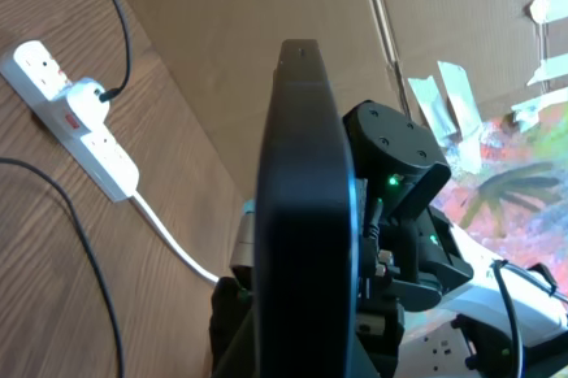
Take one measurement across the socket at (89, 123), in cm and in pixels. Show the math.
True span ≈ 20.2 cm
Edge pixels: (20, 44), (139, 180)
Span in pixels = sqrt((139 - 20)^2 + (180 - 44)^2) = 181 px
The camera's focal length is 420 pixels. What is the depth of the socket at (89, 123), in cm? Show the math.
Distance from the camera = focal length * true span / span in pixels = 420 * 20.2 / 181 = 46.9 cm
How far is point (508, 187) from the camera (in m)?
1.116
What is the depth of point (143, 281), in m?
0.540
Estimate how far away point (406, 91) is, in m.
0.921
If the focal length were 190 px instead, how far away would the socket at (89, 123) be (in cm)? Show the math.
Distance from the camera = focal length * true span / span in pixels = 190 * 20.2 / 181 = 21.2 cm
